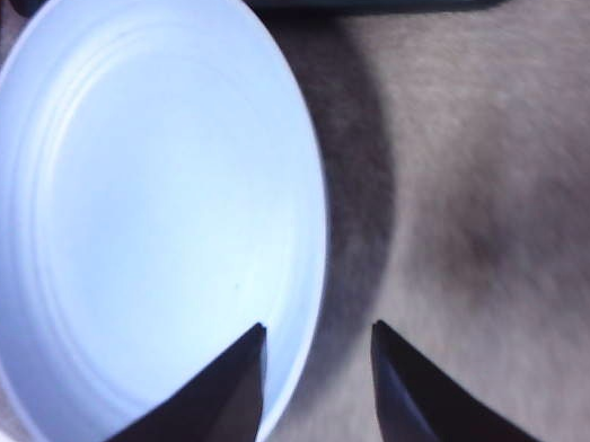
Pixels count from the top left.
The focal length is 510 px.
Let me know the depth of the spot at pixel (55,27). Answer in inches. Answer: 8.6
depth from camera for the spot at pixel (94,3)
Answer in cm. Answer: 20.7
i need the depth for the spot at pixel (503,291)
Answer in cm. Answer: 14.1
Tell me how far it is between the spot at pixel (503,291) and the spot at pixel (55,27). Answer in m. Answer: 0.202
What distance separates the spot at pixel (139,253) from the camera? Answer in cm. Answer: 22.2
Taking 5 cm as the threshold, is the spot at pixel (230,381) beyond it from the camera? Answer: yes
